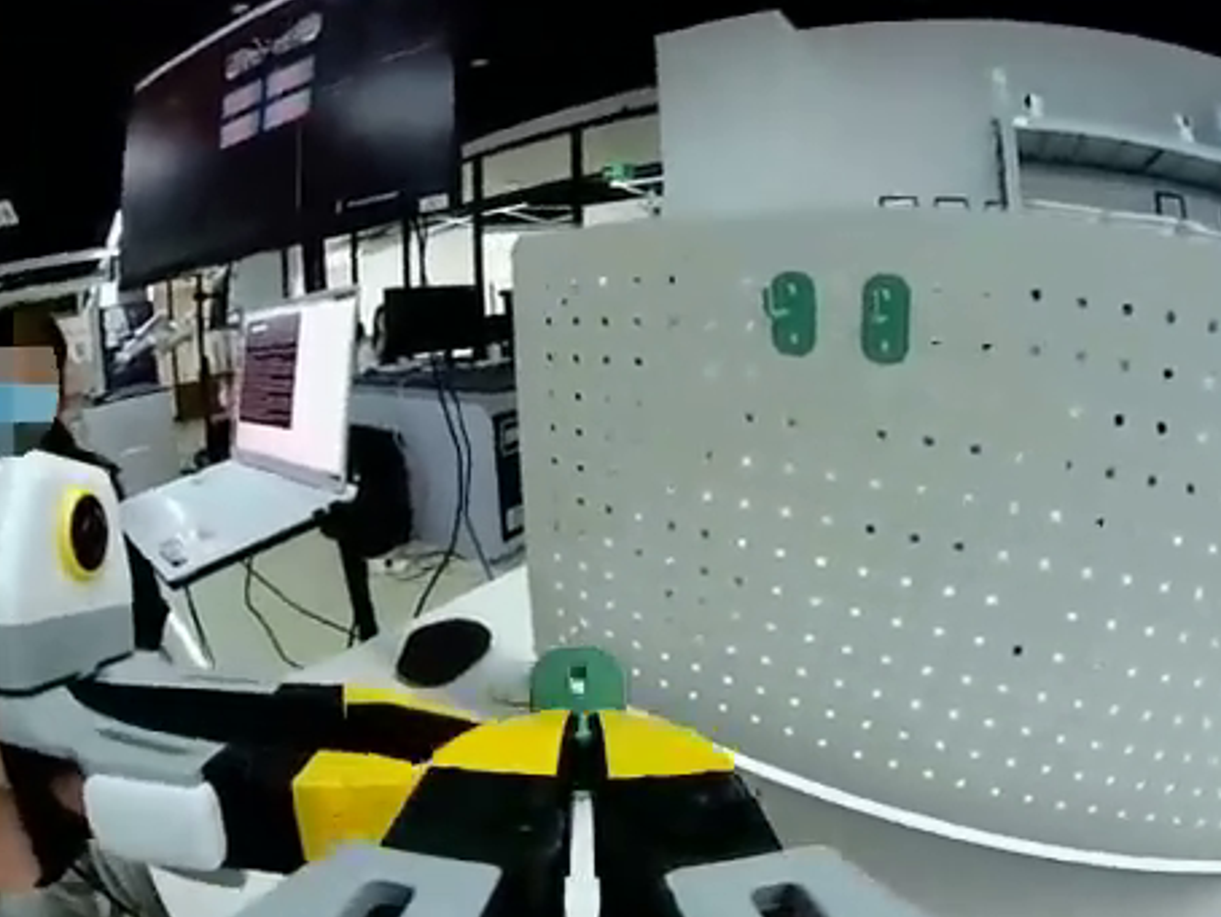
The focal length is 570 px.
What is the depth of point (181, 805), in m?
0.081
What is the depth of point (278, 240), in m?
0.563
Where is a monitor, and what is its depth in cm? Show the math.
Position in the image: (428, 321)
Opposite edges: (428, 286), (433, 353)
Span in the image = sqrt((433 - 428)^2 + (353 - 286)^2) = 67 px
Physical span: about 36.6 cm
Depth = focal length * physical span / span in the image = 570 * 36.6 / 67 = 311.4 cm
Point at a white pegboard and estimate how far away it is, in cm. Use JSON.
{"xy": [1044, 579], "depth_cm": 21.0}
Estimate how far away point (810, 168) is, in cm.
236.4
